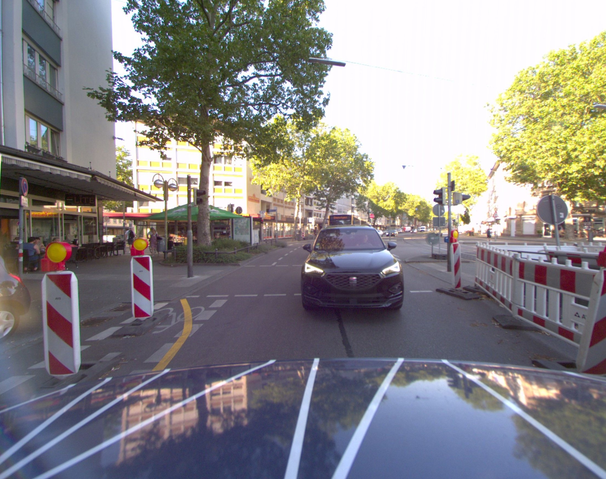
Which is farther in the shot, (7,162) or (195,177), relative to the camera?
(195,177)

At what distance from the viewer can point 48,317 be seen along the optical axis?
2.51 metres

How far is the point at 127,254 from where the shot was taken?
18.7 meters

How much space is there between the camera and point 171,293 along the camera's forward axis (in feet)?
23.1

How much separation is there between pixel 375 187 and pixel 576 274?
239 ft

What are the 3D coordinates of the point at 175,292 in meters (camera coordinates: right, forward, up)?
(-3.49, 7.09, -1.46)

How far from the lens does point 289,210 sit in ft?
158

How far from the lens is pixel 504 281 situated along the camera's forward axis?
159 inches

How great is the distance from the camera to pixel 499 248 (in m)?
19.9

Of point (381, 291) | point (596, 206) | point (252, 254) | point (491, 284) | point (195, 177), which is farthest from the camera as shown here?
point (596, 206)

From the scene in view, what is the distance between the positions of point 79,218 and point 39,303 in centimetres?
1579

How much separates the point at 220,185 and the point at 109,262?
20793 mm

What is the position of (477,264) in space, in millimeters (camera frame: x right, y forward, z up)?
(4012, 5510, -566)

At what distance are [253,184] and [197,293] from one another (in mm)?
23850

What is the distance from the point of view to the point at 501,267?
13.5 feet

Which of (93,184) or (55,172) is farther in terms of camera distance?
(93,184)

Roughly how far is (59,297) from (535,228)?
53.7m

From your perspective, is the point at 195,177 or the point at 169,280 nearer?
the point at 169,280

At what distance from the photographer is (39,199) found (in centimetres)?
1150

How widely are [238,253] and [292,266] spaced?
329 centimetres

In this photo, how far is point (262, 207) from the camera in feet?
132

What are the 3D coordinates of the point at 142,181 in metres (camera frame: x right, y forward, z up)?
(-18.70, 30.00, 6.82)

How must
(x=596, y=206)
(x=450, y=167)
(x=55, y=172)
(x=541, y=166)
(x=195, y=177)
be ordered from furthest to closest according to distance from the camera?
(x=450, y=167)
(x=596, y=206)
(x=195, y=177)
(x=541, y=166)
(x=55, y=172)
